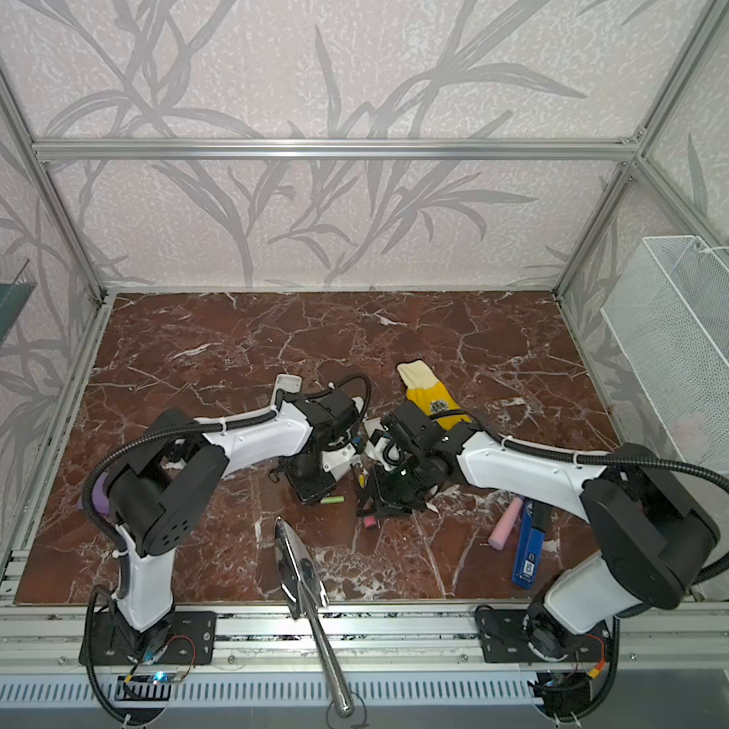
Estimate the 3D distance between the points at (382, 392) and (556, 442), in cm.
36.2
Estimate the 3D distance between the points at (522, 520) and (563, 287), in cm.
65.7
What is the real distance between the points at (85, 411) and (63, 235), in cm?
40.7
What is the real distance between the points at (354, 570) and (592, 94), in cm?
97.1
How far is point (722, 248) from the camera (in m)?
0.789
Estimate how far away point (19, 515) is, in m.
0.933
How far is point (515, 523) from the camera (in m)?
0.870
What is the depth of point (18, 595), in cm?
80.5
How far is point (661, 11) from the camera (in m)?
0.808
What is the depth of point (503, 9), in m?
0.809
